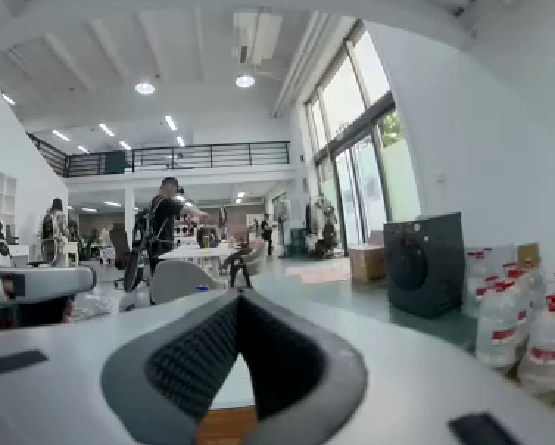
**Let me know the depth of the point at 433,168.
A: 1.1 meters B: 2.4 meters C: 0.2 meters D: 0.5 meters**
B: 2.4 meters

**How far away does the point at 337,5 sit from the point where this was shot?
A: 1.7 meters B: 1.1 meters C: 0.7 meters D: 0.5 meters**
B: 1.1 meters

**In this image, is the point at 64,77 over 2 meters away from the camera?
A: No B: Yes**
B: Yes

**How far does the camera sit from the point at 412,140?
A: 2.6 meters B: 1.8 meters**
A: 2.6 meters

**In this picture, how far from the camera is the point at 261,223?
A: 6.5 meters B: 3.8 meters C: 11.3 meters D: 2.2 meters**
A: 6.5 meters

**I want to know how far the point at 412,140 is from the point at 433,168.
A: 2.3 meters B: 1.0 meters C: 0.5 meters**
C: 0.5 meters

